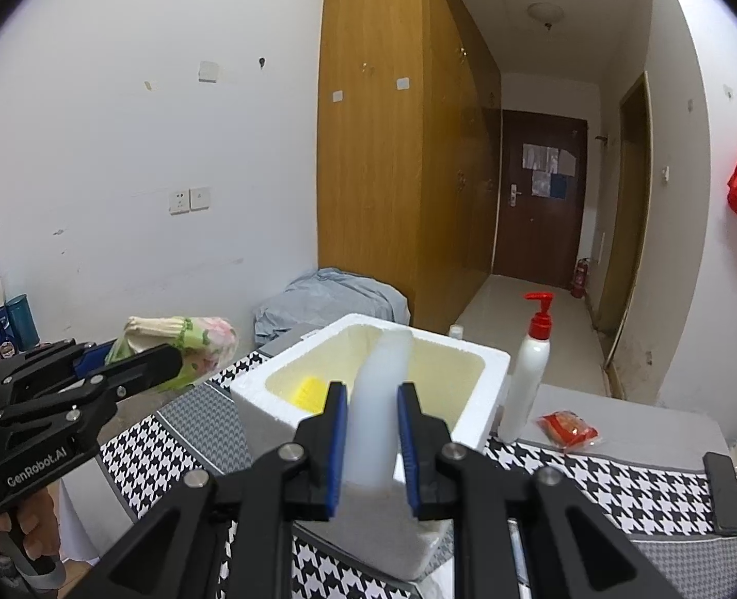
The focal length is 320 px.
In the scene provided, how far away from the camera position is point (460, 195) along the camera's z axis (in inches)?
76.42

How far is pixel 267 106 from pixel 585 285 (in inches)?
137.07

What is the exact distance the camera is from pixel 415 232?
4.685 feet

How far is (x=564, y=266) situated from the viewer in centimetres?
323.1

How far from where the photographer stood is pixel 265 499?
0.06 meters

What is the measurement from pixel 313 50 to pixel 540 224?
305.7 centimetres

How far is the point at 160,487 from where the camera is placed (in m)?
0.27

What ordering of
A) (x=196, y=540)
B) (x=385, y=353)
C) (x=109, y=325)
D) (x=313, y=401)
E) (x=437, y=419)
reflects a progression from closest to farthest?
1. (x=196, y=540)
2. (x=437, y=419)
3. (x=385, y=353)
4. (x=313, y=401)
5. (x=109, y=325)

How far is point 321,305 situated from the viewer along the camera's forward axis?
1408mm

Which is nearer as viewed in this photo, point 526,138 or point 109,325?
point 109,325

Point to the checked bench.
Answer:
(629, 479)

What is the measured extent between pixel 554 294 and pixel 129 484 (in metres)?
3.72

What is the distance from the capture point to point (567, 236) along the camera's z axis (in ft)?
10.20

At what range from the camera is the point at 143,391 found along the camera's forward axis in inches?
4.68

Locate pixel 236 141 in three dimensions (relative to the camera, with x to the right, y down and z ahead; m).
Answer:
(-0.547, -0.661, 1.117)

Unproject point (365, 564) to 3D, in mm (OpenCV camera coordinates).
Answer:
(-4, 244, 216)

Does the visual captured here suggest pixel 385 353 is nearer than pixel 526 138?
Yes

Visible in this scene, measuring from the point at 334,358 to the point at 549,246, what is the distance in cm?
372.9
